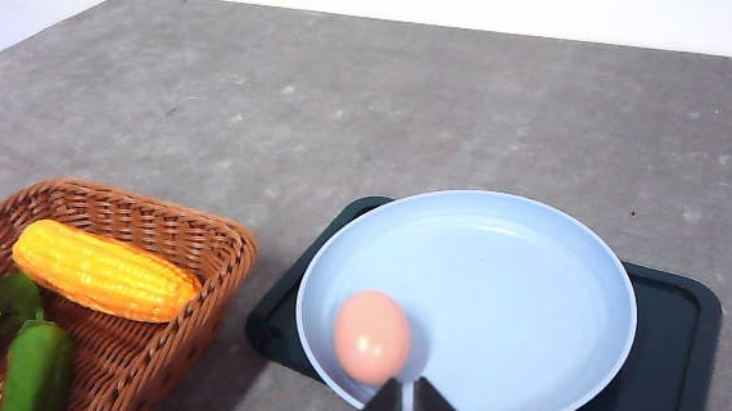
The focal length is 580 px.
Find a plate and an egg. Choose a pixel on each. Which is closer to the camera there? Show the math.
Plate: pixel (518, 302), depth ≈ 36.8 cm
Egg: pixel (373, 334), depth ≈ 31.1 cm
Compare the depths: 31.1 < 36.8
Closer: egg
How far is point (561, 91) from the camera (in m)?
0.579
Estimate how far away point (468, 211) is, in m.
0.417
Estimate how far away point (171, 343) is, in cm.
29.6
